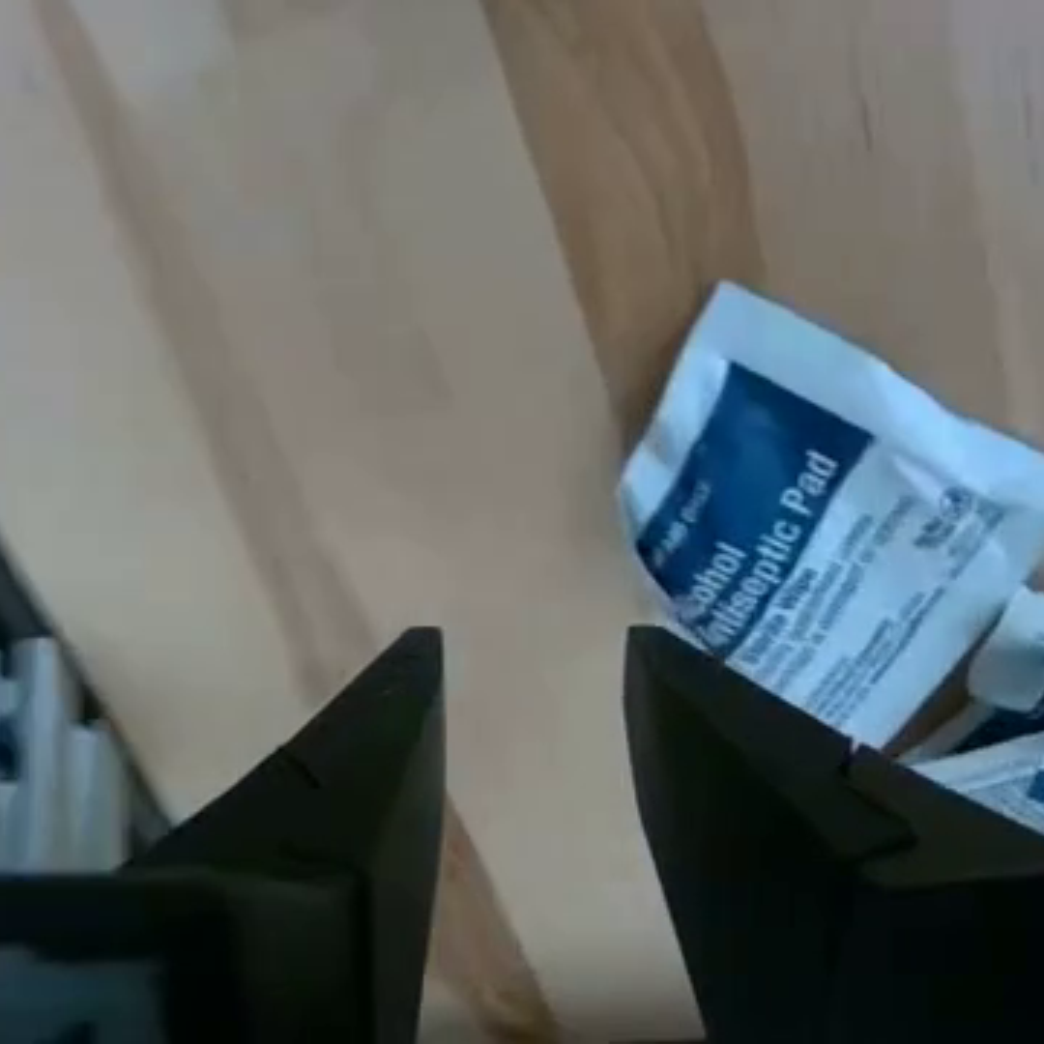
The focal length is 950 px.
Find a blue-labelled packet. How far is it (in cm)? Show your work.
Position in the image: (836, 566)
Edges: (649, 426), (993, 620)
Span in the image = √((993 − 649)² + (620 − 426)²) = 395 px
True span ≈ 4.9 cm
Depth = focal length × true span / span in the image = 950 × 4.9 / 395 = 11.8 cm
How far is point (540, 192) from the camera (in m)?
0.11
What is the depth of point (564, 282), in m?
0.11
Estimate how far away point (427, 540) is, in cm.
13.0
